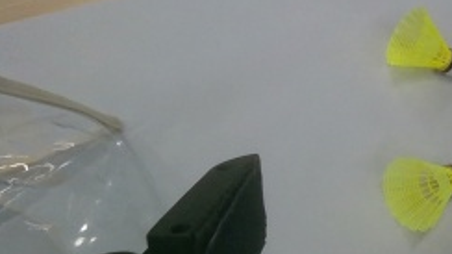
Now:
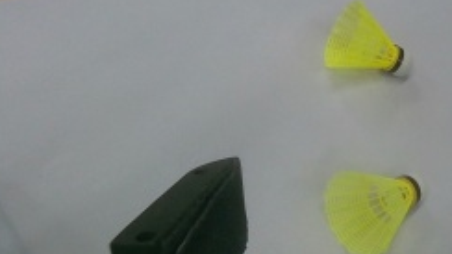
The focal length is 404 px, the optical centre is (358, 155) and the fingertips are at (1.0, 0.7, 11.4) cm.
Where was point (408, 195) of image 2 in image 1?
out of view
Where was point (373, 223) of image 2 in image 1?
[421, 202]
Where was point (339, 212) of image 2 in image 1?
[394, 190]
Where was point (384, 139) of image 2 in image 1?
[434, 131]
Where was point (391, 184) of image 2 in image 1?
[440, 171]
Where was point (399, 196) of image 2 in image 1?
[446, 182]
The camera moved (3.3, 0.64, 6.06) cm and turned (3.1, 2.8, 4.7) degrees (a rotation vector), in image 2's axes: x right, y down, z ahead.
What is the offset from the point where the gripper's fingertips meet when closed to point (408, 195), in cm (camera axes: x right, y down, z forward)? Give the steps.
Match in image 1: out of view, so can't triangulate
Depth ≈ 30.8 cm
Right of the camera = (x − centre x) × depth / focal length = (408 − 358) × 30.8 / 404 = 3.8 cm
Down from the camera = (y − centre y) × depth / focal length = (195 − 155) × 30.8 / 404 = 3.0 cm
From the fingertips = (right, down, depth) − fingertips = (3.8, 3.0, 30.8) − (1.0, 0.7, 11.4) = (2.8, 2.3, 19.4) cm
Between the fingers? no
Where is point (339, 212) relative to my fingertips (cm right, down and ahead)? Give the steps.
Match in image 1: (394, 190)
Lens distortion: small
Corrected for the turn = (394, 190) rotated by (-3.1, -2.8, -4.7) degrees = (378, 210)
Disparity in x = 378 − 339 = 39 px
Pixels from centre = 378 − 358 = 20 px
Depth = (focal length × move right − pixels from centre × move ahead) / disparity = (404 × 3.3 − 20 × 6.06) / 39 = (1333.2 − 121.2) / 39 = 1212 / 39 = 31.1 cm
Right of the camera = (x − centre x) × depth / focal length = (339 − 358) × 31.1 / 404 = -1.5 cm
Down from the camera = (y − centre y) × depth / focal length = (212 − 155) × 31.1 / 404 = 4.4 cm
From the fingertips = (right, down, depth) − fingertips = (-1.5, 4.4, 31.1) − (1.0, 0.7, 11.4) = (-2.5, 3.7, 19.7) cm
Between the fingers? no
